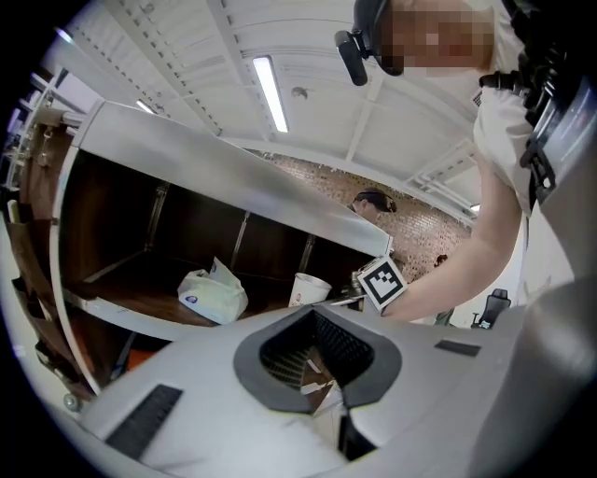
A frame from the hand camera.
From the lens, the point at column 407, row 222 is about 219 centimetres away.
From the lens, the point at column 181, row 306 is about 23 centimetres away.
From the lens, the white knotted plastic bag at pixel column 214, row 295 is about 26 centimetres away.
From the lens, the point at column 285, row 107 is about 168 centimetres away.
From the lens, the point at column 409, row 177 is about 216 centimetres away.
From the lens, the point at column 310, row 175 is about 236 centimetres away.
